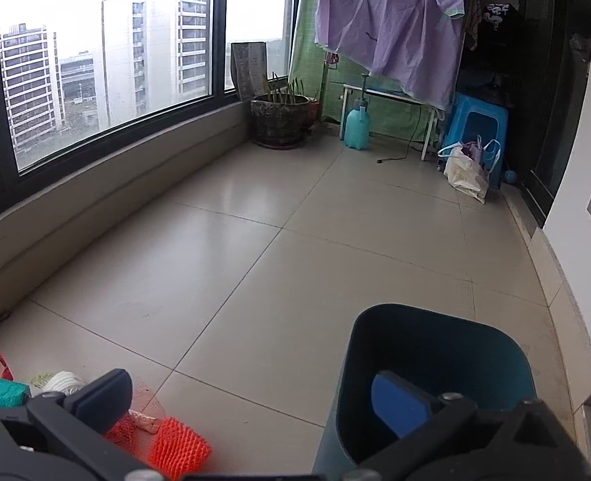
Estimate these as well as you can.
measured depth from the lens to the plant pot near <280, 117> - 165.5 centimetres.
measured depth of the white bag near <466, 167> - 149.0 centimetres.
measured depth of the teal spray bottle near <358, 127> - 180.3 centimetres.
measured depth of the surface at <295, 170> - 151.7 centimetres.
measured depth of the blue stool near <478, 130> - 162.3 centimetres.
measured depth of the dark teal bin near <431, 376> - 42.9 centimetres.
